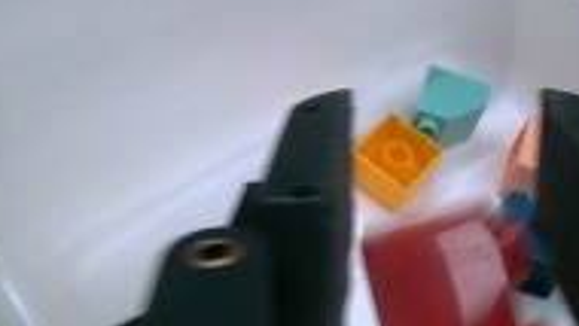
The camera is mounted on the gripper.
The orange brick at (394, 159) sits 0.303 m from the camera.
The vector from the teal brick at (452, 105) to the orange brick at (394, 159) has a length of 0.038 m.
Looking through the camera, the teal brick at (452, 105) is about 0.302 m away.
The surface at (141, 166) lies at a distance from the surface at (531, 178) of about 0.169 m.
